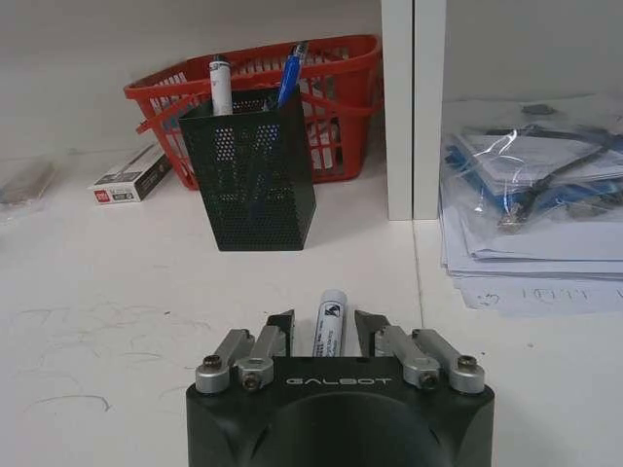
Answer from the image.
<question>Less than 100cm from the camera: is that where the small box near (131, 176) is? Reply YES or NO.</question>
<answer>YES</answer>
